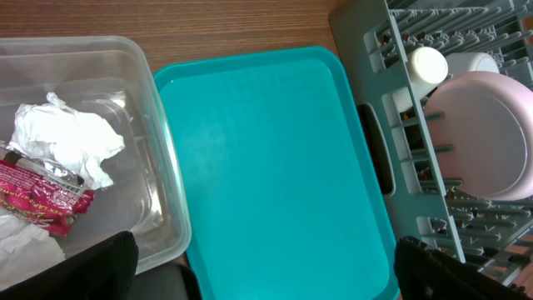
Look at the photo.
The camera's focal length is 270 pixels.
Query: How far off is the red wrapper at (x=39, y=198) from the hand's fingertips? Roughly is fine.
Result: 0.24 m
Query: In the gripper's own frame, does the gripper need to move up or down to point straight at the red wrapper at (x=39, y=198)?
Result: down
